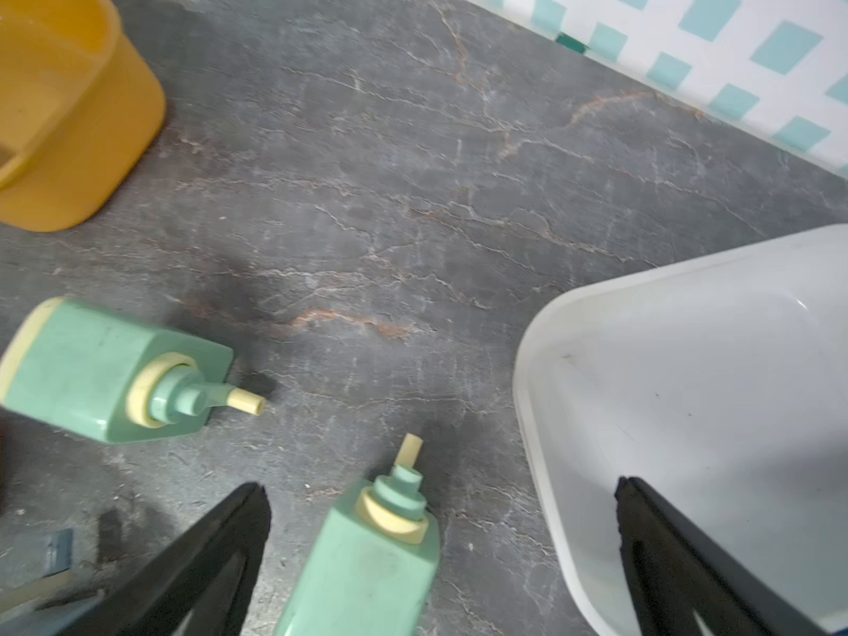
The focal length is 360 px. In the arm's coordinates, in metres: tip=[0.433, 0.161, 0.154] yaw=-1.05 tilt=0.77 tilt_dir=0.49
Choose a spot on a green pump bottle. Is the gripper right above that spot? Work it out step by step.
Green pump bottle: pixel (372, 567)
Going straight down, the gripper lands at: (433, 462)
Offset right in the image ≈ -0.026 m
Offset up in the image ≈ -0.033 m
Image right, in the arm's axes = (cos(yaw), sin(yaw)) = (cos(-1.05), sin(-1.05)) = (0.498, -0.867)
Image up, in the arm's axes = (-sin(yaw), cos(yaw)) = (0.867, 0.498)
Move = offset right × image right + offset up × image up = -0.026 × (0.498, -0.867) + (-0.033) × (0.867, 0.498) = (-0.042, 0.006) m
New position = tip + move = (0.433, 0.161) + (-0.042, 0.006) = (0.391, 0.167) m
Length of the move = √((-0.042)² + 0.006²) = 0.042 m
Lined up (within 0.02 m)? 0.042 ≥ 0.02, so no
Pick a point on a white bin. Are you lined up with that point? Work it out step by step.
White bin: pixel (761, 358)
Going straight down, the gripper lands at: (433, 462)
Offset right in the image ≈ 0.227 m
Offset up in the image ≈ 0.064 m
Image right, in the arm's axes = (cos(yaw), sin(yaw)) = (cos(-1.05), sin(-1.05)) = (0.498, -0.867)
Image up, in the arm's axes = (-sin(yaw), cos(yaw)) = (0.867, 0.498)
Move = offset right × image right + offset up × image up = 0.227 × (0.498, -0.867) + 0.064 × (0.867, 0.498) = (0.169, -0.165) m
New position = tip + move = (0.433, 0.161) + (0.169, -0.165) = (0.602, -0.004) m
Length of the move = √(0.169² + (-0.165)²) = 0.236 m
Lined up (within 0.02 m)? 0.236 ≥ 0.02, so no
